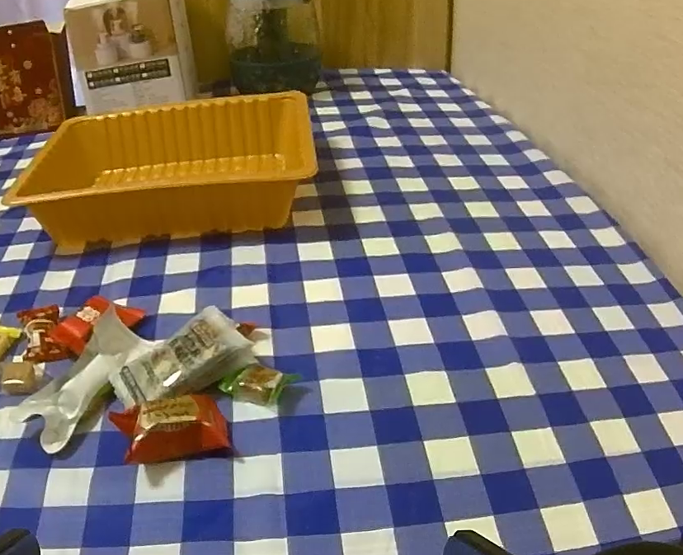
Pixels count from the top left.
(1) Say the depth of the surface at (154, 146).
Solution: 0.653 metres
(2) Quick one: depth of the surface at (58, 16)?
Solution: 1.494 metres
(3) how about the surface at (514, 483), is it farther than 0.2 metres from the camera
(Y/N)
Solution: Y
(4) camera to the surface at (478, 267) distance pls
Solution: 0.493 metres
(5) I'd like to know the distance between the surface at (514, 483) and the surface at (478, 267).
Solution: 0.212 metres
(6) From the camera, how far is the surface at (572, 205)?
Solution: 0.585 metres
